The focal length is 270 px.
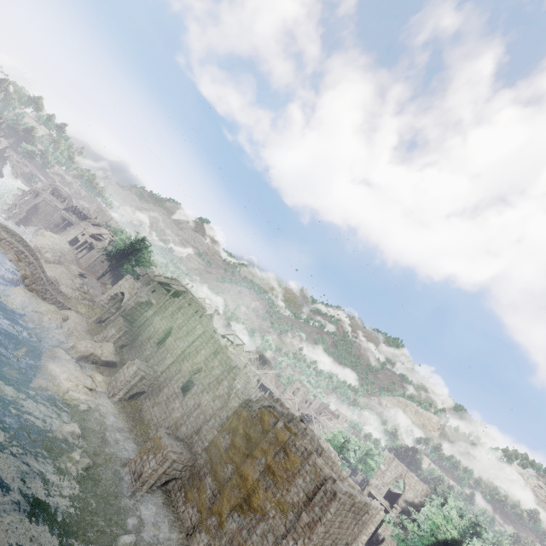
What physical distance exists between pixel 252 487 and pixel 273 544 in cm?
313

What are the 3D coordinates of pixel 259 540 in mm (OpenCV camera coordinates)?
(-807, 16318, 16656)

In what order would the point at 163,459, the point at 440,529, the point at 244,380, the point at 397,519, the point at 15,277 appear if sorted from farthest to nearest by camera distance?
the point at 244,380, the point at 397,519, the point at 15,277, the point at 440,529, the point at 163,459

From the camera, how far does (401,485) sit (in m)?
53.9

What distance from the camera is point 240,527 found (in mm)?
17453

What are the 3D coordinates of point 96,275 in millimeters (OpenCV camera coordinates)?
(-40171, 486, 62250)

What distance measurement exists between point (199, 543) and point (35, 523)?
9.53 metres

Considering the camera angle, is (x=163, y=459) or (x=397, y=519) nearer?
(x=163, y=459)

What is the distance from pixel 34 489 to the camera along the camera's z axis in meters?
15.1

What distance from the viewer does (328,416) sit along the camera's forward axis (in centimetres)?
7088

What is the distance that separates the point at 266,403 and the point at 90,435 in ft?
46.2

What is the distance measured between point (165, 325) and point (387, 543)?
4009cm

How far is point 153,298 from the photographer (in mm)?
53250

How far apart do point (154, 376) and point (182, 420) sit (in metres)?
6.03

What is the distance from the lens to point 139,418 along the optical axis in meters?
25.8

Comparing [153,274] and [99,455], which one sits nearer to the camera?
[99,455]

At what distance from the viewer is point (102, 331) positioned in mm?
35438

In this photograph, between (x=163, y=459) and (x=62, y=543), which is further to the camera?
(x=163, y=459)

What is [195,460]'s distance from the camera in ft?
69.7

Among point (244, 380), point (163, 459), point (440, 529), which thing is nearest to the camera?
point (163, 459)

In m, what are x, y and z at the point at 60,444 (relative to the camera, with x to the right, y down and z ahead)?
(-14.44, 11.65, 18.59)

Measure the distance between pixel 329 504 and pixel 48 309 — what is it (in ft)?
112

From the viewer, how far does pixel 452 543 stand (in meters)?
24.6
